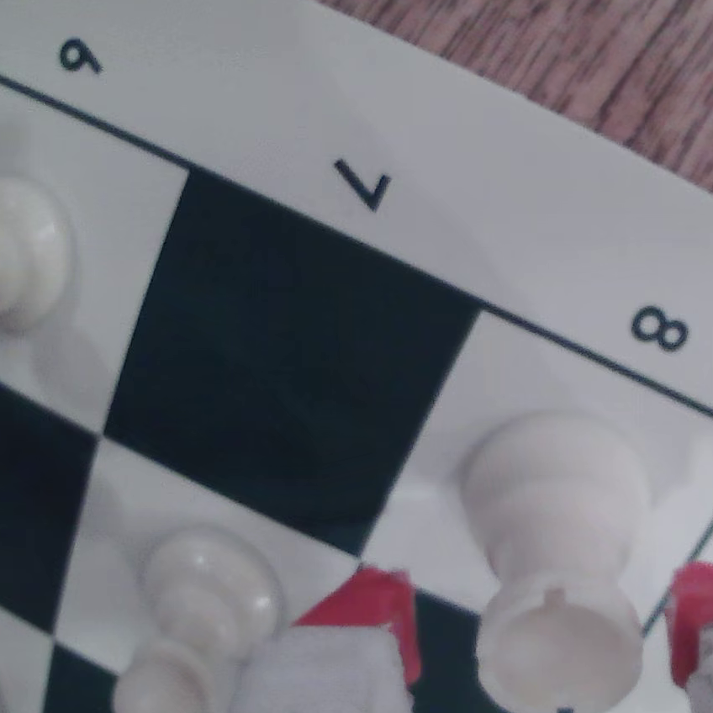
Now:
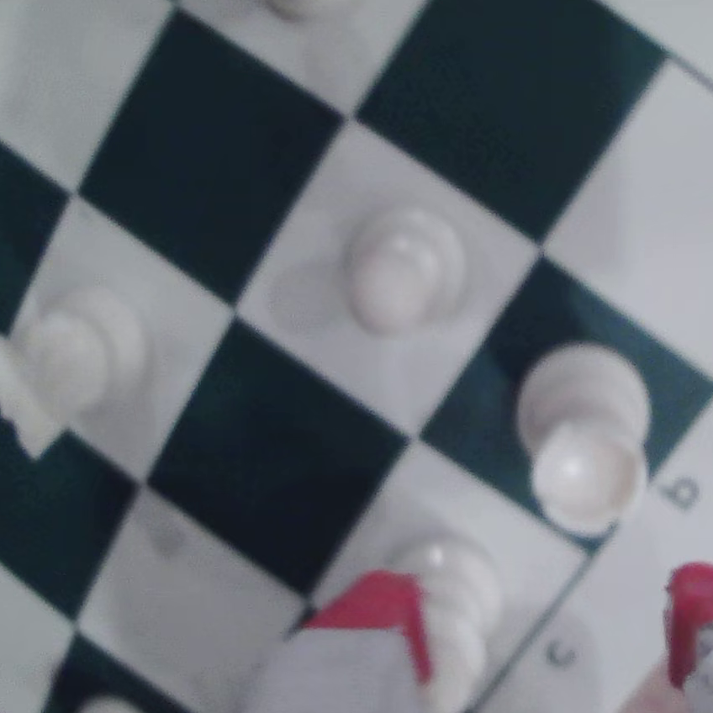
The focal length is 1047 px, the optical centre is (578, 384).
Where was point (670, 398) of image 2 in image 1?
hidden
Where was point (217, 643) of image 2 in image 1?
out of view
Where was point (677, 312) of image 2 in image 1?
hidden
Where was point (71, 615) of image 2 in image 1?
out of view
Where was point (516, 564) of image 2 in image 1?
out of view
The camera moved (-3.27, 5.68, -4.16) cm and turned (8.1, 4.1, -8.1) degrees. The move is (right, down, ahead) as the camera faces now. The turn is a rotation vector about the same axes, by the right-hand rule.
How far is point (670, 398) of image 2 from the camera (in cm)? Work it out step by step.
In image 1: hidden, so can't triangulate
Depth ~ 17.1 cm
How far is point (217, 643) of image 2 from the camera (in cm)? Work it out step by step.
In image 1: out of view, so can't triangulate
Depth ~ 18.1 cm
